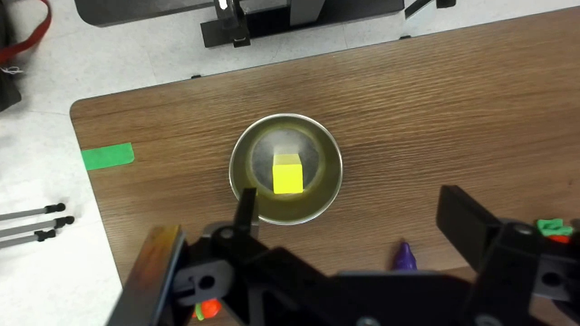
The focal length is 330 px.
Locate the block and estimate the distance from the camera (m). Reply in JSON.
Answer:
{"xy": [287, 179], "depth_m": 0.322}

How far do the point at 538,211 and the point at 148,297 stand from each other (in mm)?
466

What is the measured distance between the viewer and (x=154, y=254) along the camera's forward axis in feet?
0.333

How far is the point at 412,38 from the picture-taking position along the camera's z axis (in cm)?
36.1

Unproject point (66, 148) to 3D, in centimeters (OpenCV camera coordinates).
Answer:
(-77.5, -5.4, 114.7)

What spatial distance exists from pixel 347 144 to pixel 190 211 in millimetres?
207

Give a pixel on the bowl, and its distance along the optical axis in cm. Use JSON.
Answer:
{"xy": [290, 212], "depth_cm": 37.4}

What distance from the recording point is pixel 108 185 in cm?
40.1

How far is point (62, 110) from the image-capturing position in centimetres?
111.8

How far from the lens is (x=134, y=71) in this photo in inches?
42.54

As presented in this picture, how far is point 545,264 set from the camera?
0.368 feet

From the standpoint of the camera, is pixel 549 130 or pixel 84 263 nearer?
pixel 549 130

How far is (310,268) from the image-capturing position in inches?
3.54

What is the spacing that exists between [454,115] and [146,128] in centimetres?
35.5

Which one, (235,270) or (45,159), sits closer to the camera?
(235,270)

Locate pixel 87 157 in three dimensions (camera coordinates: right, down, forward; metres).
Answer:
(-0.242, -0.008, 0.394)

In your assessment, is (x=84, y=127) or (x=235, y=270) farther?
(x=84, y=127)

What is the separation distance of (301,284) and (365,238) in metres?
0.348

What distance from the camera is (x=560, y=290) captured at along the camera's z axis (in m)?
0.113
